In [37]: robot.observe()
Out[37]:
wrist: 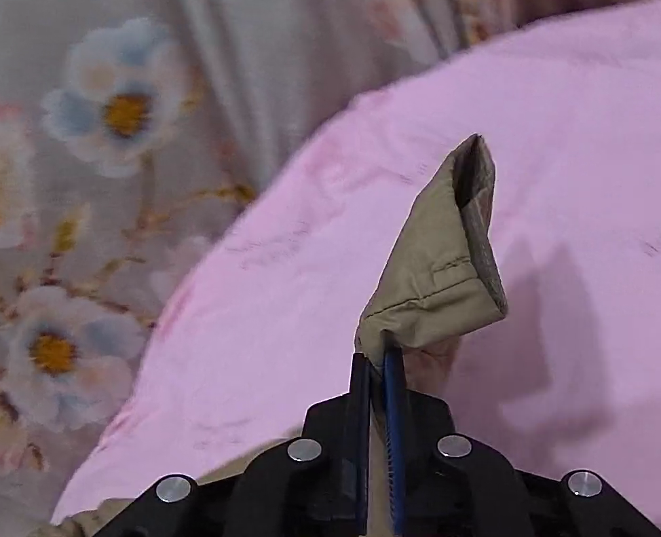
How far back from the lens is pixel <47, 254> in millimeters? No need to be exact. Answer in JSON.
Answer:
{"estimate_mm": 426}
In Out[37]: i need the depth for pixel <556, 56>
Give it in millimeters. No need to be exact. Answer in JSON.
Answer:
{"estimate_mm": 291}
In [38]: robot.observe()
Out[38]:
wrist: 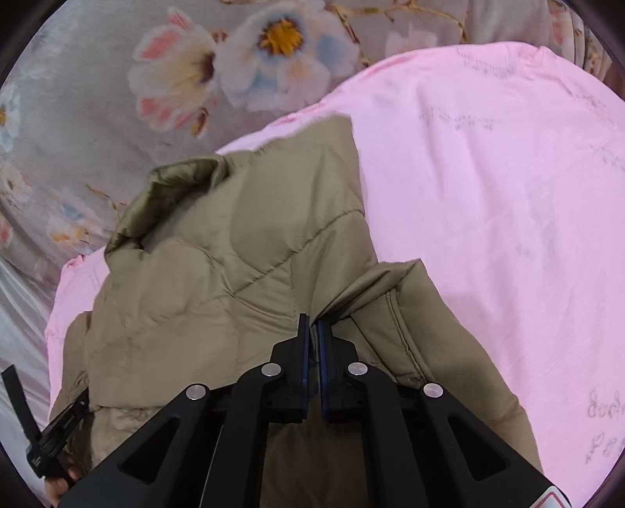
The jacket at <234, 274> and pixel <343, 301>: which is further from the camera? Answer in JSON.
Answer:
{"estimate": "jacket at <234, 274>"}
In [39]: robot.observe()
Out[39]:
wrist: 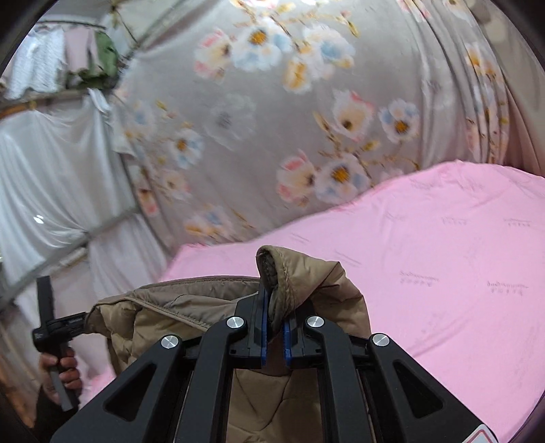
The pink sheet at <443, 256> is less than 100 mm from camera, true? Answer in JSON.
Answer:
{"estimate": false}
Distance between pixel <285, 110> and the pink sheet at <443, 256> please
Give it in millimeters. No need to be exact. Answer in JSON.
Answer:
{"estimate_mm": 638}
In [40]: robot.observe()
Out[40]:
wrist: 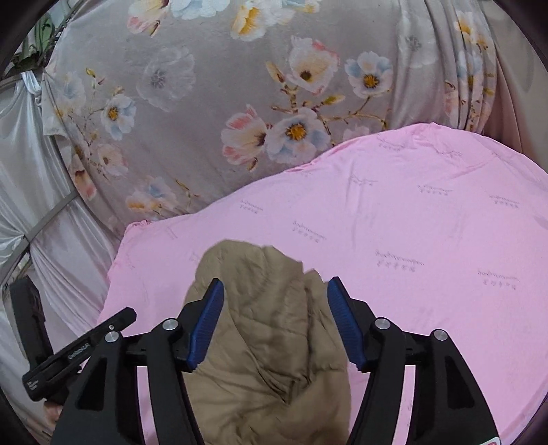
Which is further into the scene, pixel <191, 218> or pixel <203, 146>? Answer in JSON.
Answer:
{"estimate": "pixel <191, 218>"}
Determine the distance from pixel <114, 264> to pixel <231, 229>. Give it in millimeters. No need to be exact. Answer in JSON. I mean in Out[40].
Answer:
{"estimate_mm": 559}
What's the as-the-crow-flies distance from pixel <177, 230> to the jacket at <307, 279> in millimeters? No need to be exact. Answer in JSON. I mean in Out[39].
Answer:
{"estimate_mm": 1082}
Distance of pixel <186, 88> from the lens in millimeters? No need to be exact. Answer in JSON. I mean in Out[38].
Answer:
{"estimate_mm": 264}
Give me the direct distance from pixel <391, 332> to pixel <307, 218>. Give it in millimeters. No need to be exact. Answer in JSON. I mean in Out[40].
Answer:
{"estimate_mm": 470}
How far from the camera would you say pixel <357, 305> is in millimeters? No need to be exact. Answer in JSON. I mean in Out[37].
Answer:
{"estimate_mm": 287}
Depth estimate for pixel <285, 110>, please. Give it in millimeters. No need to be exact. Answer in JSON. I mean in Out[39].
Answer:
{"estimate_mm": 639}
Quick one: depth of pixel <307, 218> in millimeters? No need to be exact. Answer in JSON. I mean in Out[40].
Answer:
{"estimate_mm": 529}
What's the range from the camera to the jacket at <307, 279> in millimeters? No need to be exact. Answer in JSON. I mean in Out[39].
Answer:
{"estimate_mm": 94}
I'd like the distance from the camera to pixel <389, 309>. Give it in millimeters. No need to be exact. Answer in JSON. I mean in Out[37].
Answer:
{"estimate_mm": 118}
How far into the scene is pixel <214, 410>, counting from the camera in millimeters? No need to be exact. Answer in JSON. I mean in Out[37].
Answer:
{"estimate_mm": 326}
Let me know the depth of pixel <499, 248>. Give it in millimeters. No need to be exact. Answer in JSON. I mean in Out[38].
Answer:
{"estimate_mm": 101}
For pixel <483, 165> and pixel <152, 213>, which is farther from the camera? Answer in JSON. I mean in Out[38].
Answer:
{"estimate": "pixel <152, 213>"}
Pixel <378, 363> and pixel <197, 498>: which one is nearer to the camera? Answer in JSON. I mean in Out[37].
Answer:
{"estimate": "pixel <197, 498>"}
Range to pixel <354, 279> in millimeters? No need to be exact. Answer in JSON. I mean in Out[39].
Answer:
{"estimate_mm": 467}
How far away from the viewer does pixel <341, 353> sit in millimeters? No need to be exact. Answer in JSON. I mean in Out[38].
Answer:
{"estimate_mm": 89}
